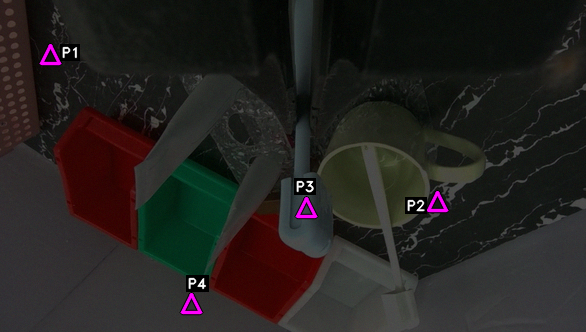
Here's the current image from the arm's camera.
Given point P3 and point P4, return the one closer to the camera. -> Point P3
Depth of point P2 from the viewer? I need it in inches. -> 13.1 in
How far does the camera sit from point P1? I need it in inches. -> 15.1 in
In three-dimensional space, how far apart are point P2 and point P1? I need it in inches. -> 20.2 in
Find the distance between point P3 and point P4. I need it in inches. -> 21.1 in
